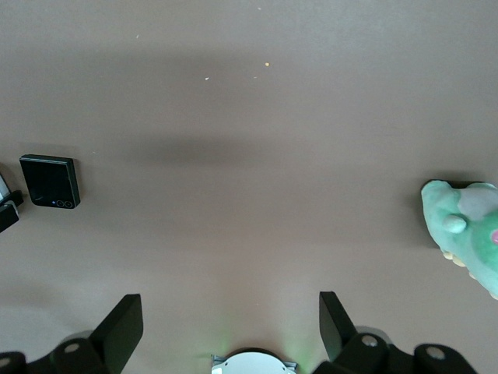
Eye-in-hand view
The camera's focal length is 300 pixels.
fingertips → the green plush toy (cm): 34.2
